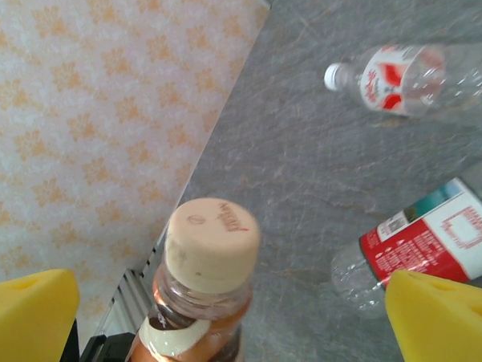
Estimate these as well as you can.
Give me the fingertip distance to the coffee bottle at [208, 282]. Answer: 0.6 inches
